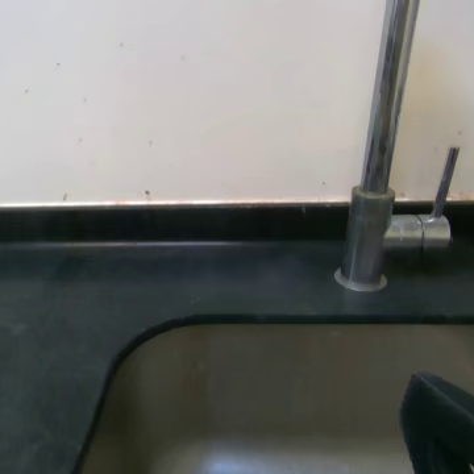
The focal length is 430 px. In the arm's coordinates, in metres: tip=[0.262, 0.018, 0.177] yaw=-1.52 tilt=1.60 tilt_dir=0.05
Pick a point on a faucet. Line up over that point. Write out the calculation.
Faucet: at (378, 145)
Where the gripper would land: below the picture
Gap right in the picture ≈ 0.143 m
Gap up in the picture ≈ 0.283 m
Picture right, in the arm's axes = (cos(yaw), sin(yaw)) = (cos(-1.52), sin(-1.52)) = (0.051, -0.999)
Picture up, in the arm's axes = (-sin(yaw), cos(yaw)) = (0.999, 0.051)
Move = gap right × picture right + gap up × picture up = 0.143 × (0.051, -0.999) + 0.283 × (0.999, 0.051) = (0.290, -0.128) m
Target = tip + move = (0.262, 0.018) + (0.290, -0.128) = (0.552, -0.110) m
Distance to move = √(0.290² + (-0.128)²) = 0.317 m
Lined up before moving (within 0.02 m)? 0.317 ≥ 0.02, so no
